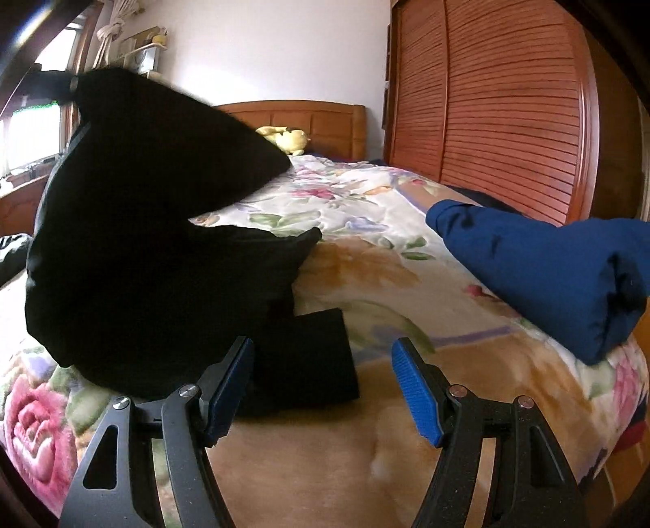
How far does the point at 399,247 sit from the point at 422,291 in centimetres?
13.6

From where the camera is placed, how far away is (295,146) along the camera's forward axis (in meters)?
1.461

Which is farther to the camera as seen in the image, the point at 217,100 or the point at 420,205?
the point at 217,100

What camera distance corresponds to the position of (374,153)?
180.4cm

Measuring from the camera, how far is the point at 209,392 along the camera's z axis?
70 mm

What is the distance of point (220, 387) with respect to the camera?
0.074m

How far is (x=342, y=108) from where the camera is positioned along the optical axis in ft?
5.185

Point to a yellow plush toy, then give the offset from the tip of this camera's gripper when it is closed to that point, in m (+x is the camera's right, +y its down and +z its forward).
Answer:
(288, 137), offset (-0.224, -0.915, 1.289)

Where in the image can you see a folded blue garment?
(548, 267)

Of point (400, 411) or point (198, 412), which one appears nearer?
point (198, 412)

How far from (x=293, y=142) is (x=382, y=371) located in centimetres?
158.8

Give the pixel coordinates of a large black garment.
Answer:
(142,243)

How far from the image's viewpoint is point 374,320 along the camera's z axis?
0.221m

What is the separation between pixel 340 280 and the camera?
0.284 meters

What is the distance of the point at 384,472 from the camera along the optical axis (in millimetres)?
102

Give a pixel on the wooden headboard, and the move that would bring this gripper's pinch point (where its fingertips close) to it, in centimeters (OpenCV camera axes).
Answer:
[308, 118], offset (-11.3, -119.2, 145.5)

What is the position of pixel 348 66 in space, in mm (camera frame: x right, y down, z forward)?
(191, -1629, 1441)

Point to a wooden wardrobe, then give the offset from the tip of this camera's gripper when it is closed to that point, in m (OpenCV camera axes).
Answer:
[507, 101], offset (0.529, -0.543, 0.317)

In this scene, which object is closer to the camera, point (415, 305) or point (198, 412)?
point (198, 412)

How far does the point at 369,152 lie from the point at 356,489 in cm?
204.6

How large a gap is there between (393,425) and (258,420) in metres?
0.081

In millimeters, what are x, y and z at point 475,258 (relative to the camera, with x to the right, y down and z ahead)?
(198, -24, 288)
